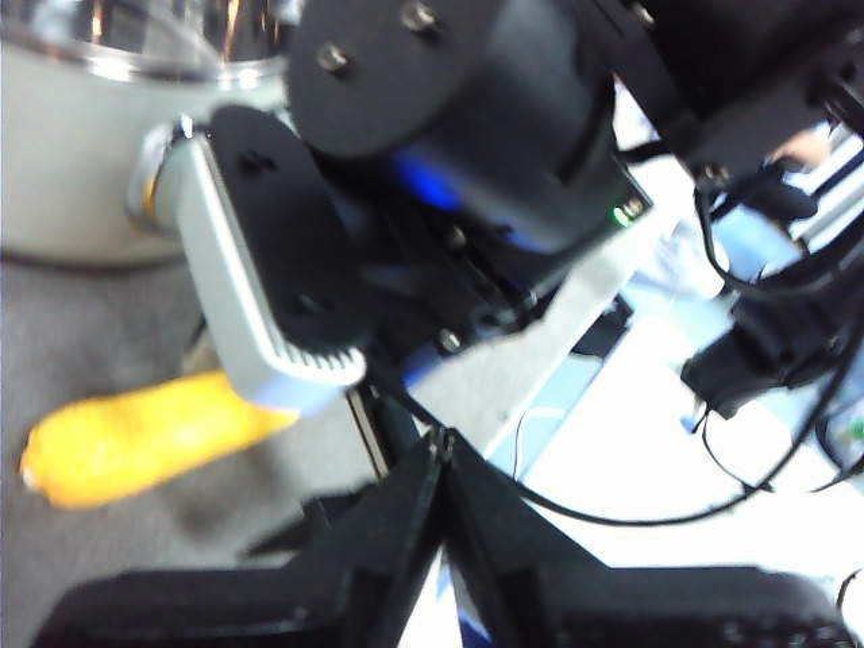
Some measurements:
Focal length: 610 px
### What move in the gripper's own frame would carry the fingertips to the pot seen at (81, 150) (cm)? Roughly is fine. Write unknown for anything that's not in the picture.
left 15, then up 5, then forward 16

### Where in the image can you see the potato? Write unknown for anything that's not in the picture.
unknown

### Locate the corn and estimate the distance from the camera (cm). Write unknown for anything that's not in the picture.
(137, 438), 26 centimeters

